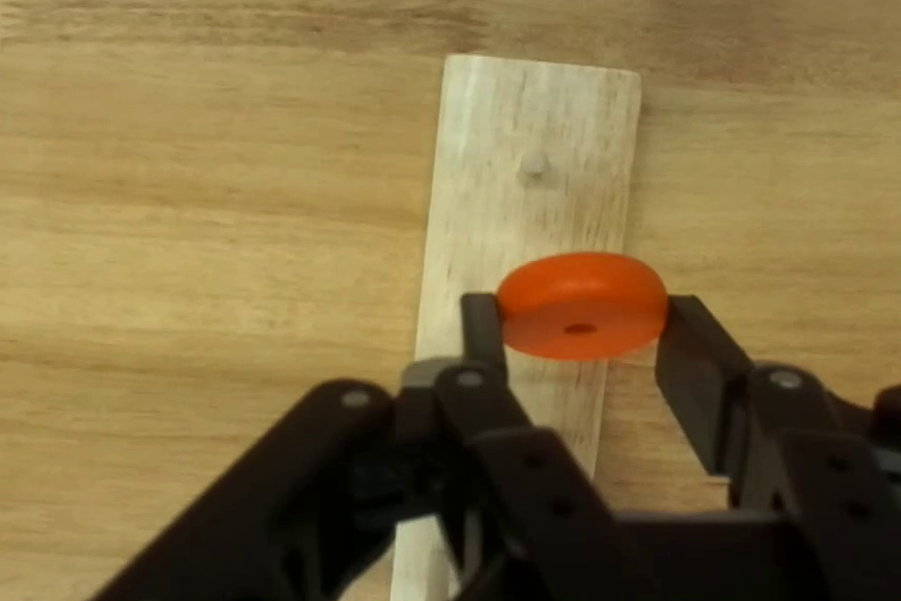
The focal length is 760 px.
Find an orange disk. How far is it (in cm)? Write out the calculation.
Pixel: (583, 301)
Edges: (499, 306), (666, 306)
Apparent span = 666 - 499 = 167 px
Physical span ≈ 3.5 cm
Distance = focal length · physical span / apparent span = 760 · 3.5 / 167 = 15.9 cm
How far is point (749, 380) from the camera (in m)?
0.127
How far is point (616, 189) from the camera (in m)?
0.209
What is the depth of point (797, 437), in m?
0.103
